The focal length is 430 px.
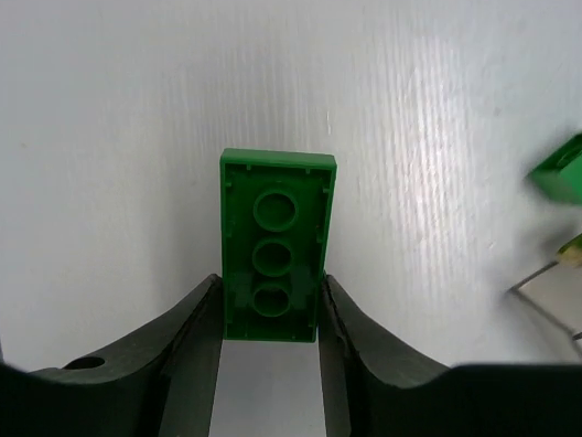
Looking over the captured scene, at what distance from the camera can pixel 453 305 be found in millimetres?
224

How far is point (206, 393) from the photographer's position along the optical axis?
0.11 meters

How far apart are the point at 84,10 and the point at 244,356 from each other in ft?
0.68

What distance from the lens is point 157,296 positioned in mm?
243

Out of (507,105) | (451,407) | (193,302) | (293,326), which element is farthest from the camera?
(507,105)

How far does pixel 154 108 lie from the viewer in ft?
0.77

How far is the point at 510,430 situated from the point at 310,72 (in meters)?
0.21

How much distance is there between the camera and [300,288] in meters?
0.14

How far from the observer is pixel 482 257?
0.22m

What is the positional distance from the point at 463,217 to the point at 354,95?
0.273 feet

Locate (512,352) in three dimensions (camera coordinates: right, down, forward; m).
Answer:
(0.116, 0.070, 0.222)

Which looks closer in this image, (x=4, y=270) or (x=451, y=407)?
(x=451, y=407)

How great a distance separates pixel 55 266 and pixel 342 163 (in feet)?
0.57

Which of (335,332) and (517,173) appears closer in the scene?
(335,332)

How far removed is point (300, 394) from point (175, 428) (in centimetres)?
16.9

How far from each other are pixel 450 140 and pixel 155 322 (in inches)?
6.82

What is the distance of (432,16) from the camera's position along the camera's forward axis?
8.37 inches

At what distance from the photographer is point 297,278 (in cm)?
14.1

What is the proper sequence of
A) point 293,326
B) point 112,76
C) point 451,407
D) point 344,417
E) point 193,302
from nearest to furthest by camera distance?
1. point 451,407
2. point 344,417
3. point 193,302
4. point 293,326
5. point 112,76

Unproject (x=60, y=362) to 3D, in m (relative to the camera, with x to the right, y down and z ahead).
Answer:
(-0.140, 0.087, 0.255)

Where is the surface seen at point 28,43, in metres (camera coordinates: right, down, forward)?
(-0.145, -0.096, 0.240)

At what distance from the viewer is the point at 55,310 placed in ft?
0.83

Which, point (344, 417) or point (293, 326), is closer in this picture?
point (344, 417)
